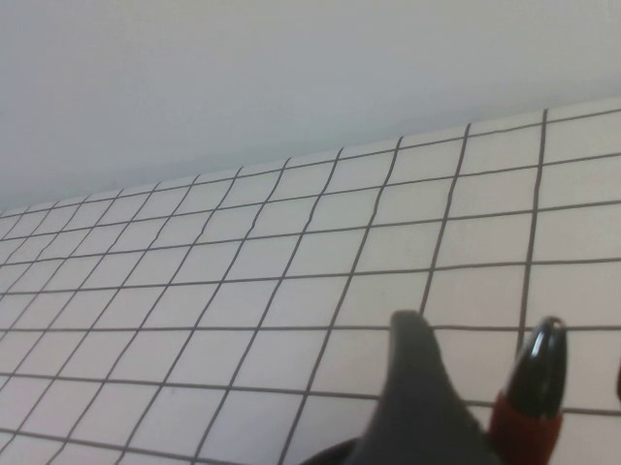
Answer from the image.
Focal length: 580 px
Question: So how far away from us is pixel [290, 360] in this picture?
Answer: 30.9 cm

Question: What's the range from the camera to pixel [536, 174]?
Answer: 34.3 cm

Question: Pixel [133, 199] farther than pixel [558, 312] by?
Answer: 28.5 cm

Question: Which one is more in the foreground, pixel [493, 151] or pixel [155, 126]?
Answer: Pixel [493, 151]

